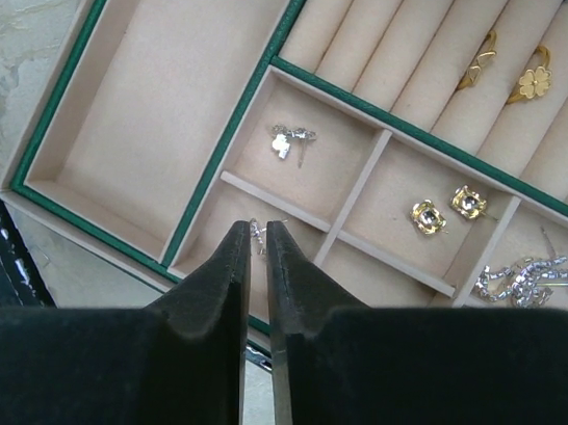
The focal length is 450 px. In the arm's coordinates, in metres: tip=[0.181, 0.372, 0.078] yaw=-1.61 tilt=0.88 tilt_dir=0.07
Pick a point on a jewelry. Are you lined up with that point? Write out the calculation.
Jewelry: at (485, 56)
Going straight down, the gripper lands at: (261, 225)
Offset right in the picture: about 0.075 m
Offset up in the picture: about 0.058 m
Picture right, in the arm's axes = (cos(yaw), sin(yaw)) = (cos(-1.61), sin(-1.61)) = (-0.039, -0.999)
Picture up, in the arm's axes = (-sin(yaw), cos(yaw)) = (0.999, -0.039)
Move = offset right * picture right + offset up * picture up = 0.075 * (-0.039, -0.999) + 0.058 * (0.999, -0.039) = (0.055, -0.077) m
New position = tip + move = (0.181, 0.372) + (0.055, -0.077) = (0.236, 0.295) m
Distance to move = sqrt(0.055^2 + (-0.077)^2) = 0.095 m
Lined up (within 0.02 m)? 0.095 >= 0.02, so no
